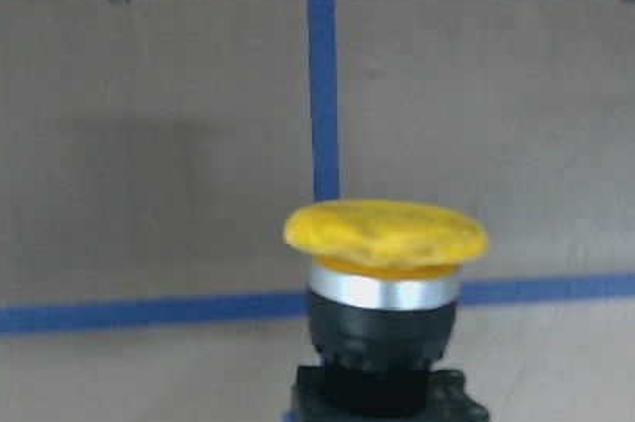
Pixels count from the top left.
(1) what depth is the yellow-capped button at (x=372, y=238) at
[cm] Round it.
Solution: Approximately 14 cm.
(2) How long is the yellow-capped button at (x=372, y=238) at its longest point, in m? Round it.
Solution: Maybe 0.04 m.
